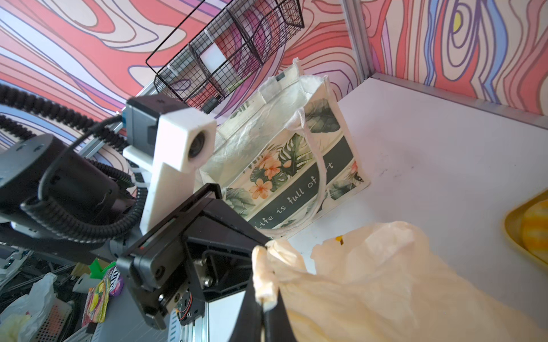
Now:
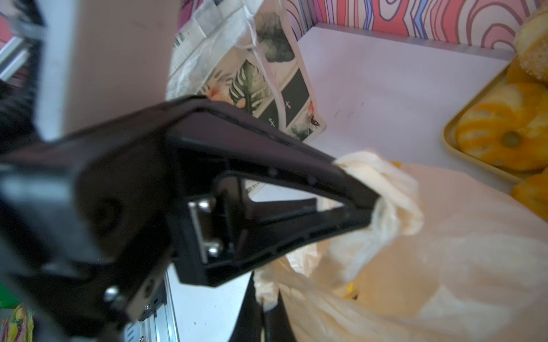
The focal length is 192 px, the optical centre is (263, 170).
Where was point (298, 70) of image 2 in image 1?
[343, 137]
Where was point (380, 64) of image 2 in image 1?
[438, 127]
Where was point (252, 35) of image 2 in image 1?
[301, 121]
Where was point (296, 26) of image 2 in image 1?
[352, 76]
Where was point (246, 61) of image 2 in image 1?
[295, 134]
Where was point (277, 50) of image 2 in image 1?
[323, 123]
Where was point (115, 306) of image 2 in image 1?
moved
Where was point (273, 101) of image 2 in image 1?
[315, 163]
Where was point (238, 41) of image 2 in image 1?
[289, 125]
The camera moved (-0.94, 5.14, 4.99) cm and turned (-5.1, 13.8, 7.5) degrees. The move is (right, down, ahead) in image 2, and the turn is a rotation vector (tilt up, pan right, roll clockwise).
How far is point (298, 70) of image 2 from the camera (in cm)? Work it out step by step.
In image 1: (343, 137)
Lens distortion: small, but non-square pixels can throw off triangulation
Estimated depth ≈ 30.6 cm
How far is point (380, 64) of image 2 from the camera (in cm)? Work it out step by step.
In image 1: (438, 127)
Lens distortion: small, but non-square pixels can throw off triangulation
Estimated depth ≈ 41.6 cm
